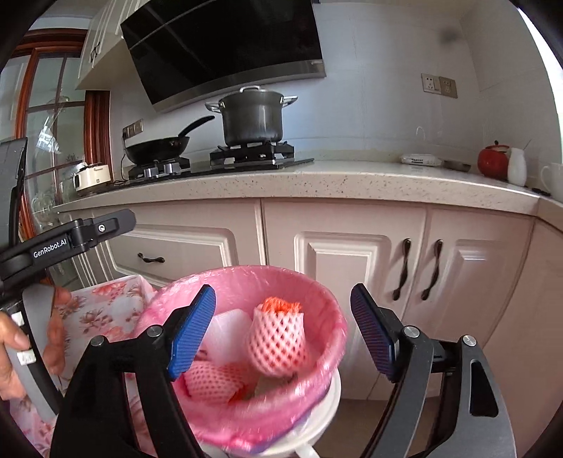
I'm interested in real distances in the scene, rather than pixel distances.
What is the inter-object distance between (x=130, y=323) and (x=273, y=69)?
3.077 ft

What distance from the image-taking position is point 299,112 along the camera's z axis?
2.706 ft

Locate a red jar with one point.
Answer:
(492,160)

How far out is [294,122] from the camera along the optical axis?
84.8 cm

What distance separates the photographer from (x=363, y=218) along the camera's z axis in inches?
13.58

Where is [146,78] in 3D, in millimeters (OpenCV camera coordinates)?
(-710, -799, 742)

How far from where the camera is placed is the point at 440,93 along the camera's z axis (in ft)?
1.956

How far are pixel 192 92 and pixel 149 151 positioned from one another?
38.9 centimetres

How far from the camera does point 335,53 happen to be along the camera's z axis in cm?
67.4

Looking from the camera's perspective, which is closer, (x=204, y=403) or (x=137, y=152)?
(x=204, y=403)

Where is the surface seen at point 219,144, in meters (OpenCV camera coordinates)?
(-0.311, -0.434, 0.978)

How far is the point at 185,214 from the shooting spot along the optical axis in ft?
1.483

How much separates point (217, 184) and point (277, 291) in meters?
0.211

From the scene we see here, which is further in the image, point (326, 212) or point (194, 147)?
point (194, 147)

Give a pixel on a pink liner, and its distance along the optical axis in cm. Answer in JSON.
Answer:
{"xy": [316, 292], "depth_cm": 27.2}

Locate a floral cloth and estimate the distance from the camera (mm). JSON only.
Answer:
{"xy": [105, 310], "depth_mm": 306}

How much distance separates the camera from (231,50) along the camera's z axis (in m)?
0.635

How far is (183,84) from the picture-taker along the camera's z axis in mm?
779

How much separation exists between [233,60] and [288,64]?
232 mm

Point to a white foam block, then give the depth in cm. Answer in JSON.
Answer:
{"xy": [228, 330], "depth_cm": 25.8}
